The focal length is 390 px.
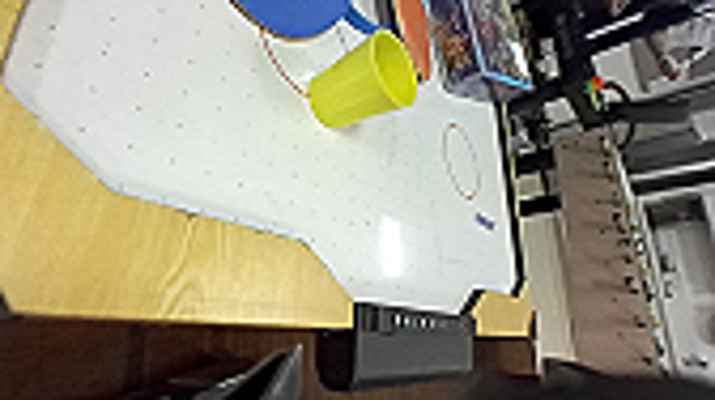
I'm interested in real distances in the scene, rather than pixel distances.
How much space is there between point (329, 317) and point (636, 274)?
6.215ft

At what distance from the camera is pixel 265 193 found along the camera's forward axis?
0.307 meters

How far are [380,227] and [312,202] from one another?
0.100 metres

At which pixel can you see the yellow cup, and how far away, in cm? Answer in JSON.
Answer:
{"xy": [363, 78], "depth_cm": 33.1}

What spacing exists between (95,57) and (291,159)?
15.4 cm

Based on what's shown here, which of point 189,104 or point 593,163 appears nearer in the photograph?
point 189,104

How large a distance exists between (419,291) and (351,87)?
243 millimetres

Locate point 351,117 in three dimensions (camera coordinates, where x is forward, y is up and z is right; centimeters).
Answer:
(36.5, 7.9, -0.6)

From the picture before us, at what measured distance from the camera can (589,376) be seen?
110 mm

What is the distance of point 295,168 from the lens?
0.339 m

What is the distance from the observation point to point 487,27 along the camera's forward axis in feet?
2.186

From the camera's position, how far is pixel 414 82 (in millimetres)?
375

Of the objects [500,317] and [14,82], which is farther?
[500,317]

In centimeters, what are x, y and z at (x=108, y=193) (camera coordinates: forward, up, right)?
(20.5, 0.4, -13.2)

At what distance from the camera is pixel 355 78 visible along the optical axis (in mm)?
336

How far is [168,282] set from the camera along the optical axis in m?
0.217

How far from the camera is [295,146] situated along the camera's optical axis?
0.344m

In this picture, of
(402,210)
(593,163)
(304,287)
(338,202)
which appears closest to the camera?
(304,287)
